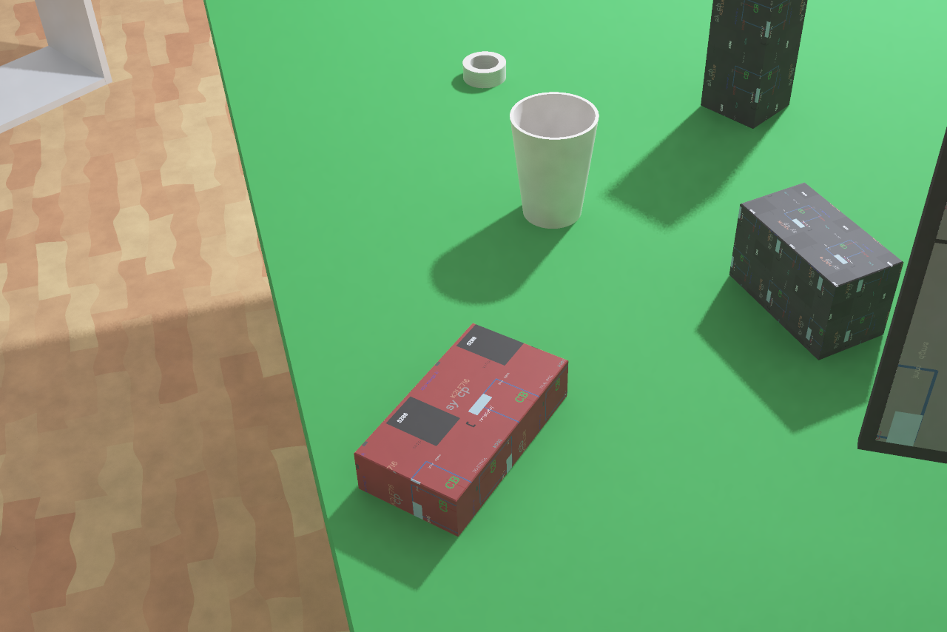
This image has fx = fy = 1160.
Does the cup surpass 3.1 centimetres in width? (yes/no)
Yes.
Which one is more in the foreground, the cup or the roll of tape?
The cup.
How long do you think the cup is?
12.5 centimetres.
